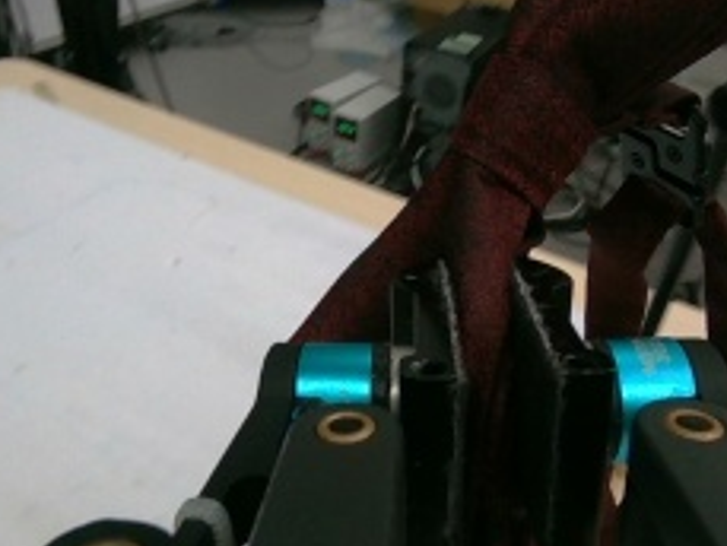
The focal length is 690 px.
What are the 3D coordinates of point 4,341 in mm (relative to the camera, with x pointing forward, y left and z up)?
(346, 175, -34)

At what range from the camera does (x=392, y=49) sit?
2.37 m

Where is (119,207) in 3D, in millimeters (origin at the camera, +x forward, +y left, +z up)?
(442, 152, 41)

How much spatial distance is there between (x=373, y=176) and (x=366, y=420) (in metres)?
1.63

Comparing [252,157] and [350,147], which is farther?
[350,147]

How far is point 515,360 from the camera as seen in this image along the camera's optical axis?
8.9 centimetres

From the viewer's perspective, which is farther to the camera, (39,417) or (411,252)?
(39,417)

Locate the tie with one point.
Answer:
(617, 7)

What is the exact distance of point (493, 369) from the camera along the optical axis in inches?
3.48

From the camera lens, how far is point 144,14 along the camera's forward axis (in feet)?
7.52

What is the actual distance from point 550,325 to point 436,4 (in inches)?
103.30

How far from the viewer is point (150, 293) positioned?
0.38 m

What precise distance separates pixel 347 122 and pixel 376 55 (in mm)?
767

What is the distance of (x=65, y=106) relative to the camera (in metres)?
0.59

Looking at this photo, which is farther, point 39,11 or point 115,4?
point 39,11

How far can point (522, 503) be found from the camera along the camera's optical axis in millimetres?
87

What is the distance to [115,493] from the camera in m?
0.28
